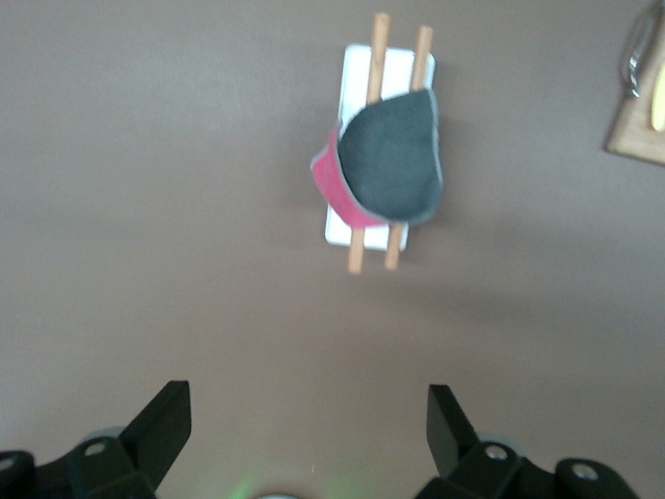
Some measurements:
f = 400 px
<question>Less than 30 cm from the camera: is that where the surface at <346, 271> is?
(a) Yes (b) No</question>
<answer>b</answer>
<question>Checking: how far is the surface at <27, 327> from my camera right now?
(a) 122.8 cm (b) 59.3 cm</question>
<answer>b</answer>
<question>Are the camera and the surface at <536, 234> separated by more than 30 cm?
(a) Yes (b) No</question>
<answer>a</answer>
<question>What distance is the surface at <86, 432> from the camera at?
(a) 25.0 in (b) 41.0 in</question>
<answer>a</answer>
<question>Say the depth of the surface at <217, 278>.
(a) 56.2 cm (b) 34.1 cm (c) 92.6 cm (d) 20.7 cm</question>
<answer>a</answer>
